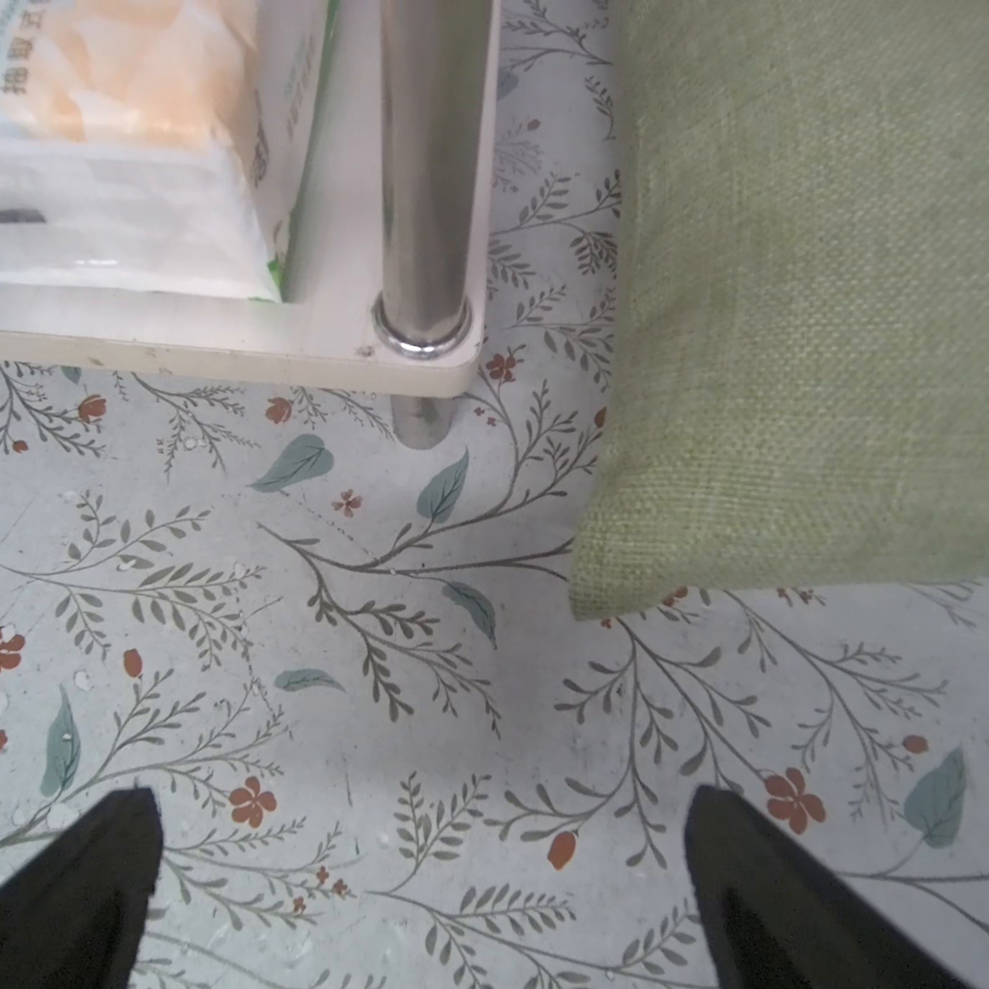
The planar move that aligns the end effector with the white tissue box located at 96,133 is 7.5 centimeters to the left and 10.0 centimeters up.
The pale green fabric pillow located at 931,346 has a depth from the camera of 12.9 centimeters.
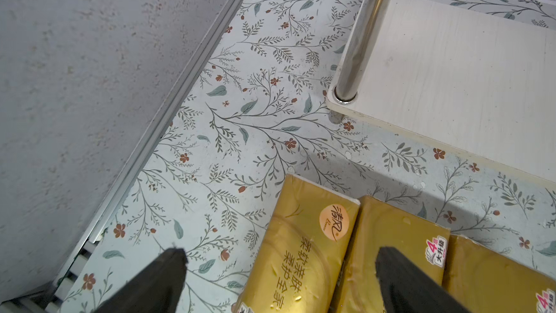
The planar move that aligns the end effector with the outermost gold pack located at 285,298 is 0.1 centimeters to the left and 11.5 centimeters down.
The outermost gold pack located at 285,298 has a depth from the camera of 18.9 centimeters.
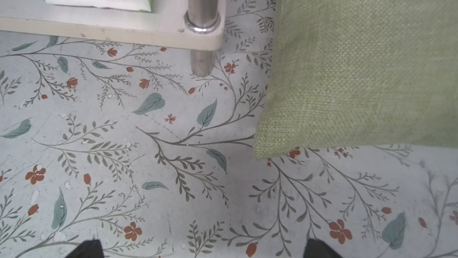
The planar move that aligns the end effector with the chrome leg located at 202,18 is 0.2 centimeters to the left and 8.4 centimeters up.
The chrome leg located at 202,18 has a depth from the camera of 17.7 centimeters.
